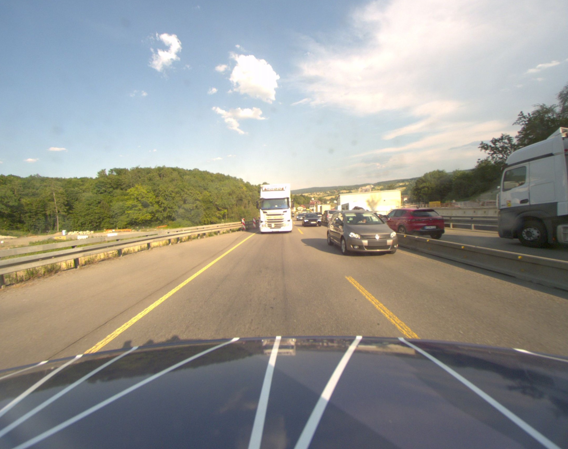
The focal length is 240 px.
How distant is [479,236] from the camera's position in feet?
43.2

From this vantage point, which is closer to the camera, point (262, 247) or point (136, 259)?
point (136, 259)

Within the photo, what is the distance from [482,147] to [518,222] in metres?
95.7

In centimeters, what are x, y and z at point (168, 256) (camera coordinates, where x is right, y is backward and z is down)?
(-492, -1004, 134)

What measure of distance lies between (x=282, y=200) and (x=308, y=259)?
11975 mm

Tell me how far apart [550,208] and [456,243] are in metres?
3.47

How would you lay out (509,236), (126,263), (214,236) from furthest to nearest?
(214,236)
(509,236)
(126,263)

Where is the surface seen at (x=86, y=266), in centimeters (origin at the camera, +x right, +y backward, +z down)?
(-687, -812, 146)

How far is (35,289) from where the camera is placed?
5.69 meters

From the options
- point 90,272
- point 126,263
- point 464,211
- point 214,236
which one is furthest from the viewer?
point 464,211

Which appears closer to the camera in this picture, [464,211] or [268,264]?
[268,264]

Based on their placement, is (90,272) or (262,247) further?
(262,247)

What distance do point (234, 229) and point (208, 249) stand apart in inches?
436

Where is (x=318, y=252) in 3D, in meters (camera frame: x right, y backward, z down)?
(1.34, -9.72, 1.12)

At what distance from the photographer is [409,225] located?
36.8 ft

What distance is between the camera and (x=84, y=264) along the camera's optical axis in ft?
27.2

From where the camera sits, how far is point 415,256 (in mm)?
8391

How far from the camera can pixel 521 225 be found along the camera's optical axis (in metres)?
9.25

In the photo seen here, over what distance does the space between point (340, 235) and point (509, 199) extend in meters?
6.72

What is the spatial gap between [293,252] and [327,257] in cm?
177

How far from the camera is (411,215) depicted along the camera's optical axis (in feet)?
37.2

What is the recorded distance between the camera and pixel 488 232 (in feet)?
48.4

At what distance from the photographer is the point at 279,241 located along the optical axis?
46.5 ft
